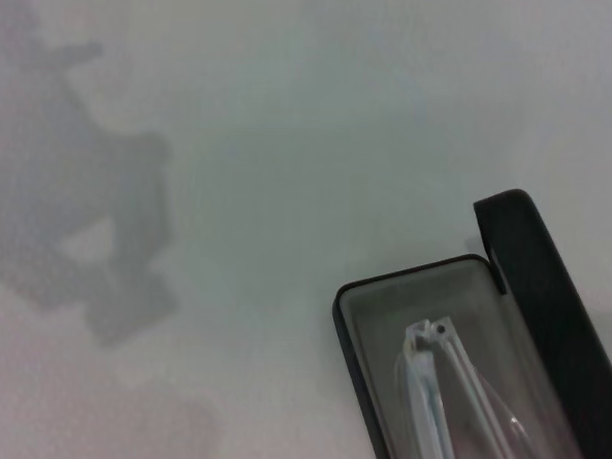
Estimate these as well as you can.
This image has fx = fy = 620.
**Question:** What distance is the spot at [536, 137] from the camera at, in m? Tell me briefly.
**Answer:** The camera sees the spot at [536, 137] at a depth of 0.300 meters.

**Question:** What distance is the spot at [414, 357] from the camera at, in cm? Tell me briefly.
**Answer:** The estimated depth of the spot at [414, 357] from the camera is 23.7 centimeters.

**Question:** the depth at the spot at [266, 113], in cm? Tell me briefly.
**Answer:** The distance between the lens and the spot at [266, 113] is 29.3 centimeters.

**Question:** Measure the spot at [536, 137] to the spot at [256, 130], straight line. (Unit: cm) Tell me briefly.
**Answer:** Going straight from the spot at [536, 137] to the spot at [256, 130] covers 13.4 centimeters.

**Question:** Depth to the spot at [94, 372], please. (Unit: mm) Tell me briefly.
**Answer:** The depth of the spot at [94, 372] is 237 millimeters.

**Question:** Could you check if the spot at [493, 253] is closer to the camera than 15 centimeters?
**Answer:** no

